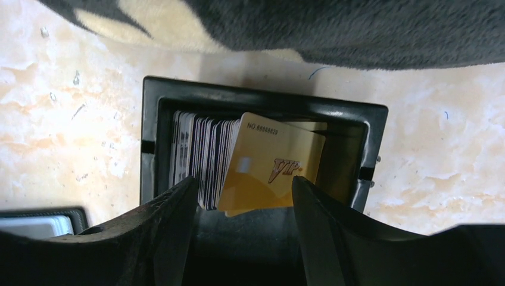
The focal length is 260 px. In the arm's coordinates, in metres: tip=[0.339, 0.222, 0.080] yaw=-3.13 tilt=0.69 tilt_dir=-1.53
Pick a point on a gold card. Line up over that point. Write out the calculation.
Gold card: pixel (274, 167)
Going straight down, the gripper lands at: (245, 180)
Offset right in the image ≈ 0.018 m
Offset up in the image ≈ 0.006 m
Image right, in the arm's axes = (cos(yaw), sin(yaw)) = (cos(-3.13), sin(-3.13)) = (-1.000, -0.012)
Image up, in the arm's axes = (-sin(yaw), cos(yaw)) = (0.012, -1.000)
Move = offset right × image right + offset up × image up = 0.018 × (-1.000, -0.012) + 0.006 × (0.012, -1.000) = (-0.018, -0.006) m
New position = tip + move = (0.339, 0.222) + (-0.018, -0.006) = (0.321, 0.216) m
Distance to move = √((-0.018)² + (-0.006)²) = 0.019 m
Lined up to begin with (within 0.02 m)? 0.019 < 0.02, so yes
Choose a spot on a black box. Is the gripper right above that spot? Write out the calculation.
Black box: pixel (262, 101)
Going straight down, the gripper lands at: (245, 180)
Offset right in the image ≈ 0.010 m
Offset up in the image ≈ 0.045 m
Image right, in the arm's axes = (cos(yaw), sin(yaw)) = (cos(-3.13), sin(-3.13)) = (-1.000, -0.012)
Image up, in the arm's axes = (-sin(yaw), cos(yaw)) = (0.012, -1.000)
Move = offset right × image right + offset up × image up = 0.010 × (-1.000, -0.012) + 0.045 × (0.012, -1.000) = (-0.009, -0.045) m
New position = tip + move = (0.339, 0.222) + (-0.009, -0.045) = (0.330, 0.177) m
Distance to move = √((-0.009)² + (-0.045)²) = 0.046 m
Lined up (within 0.02 m)? 0.046 ≥ 0.02, so no
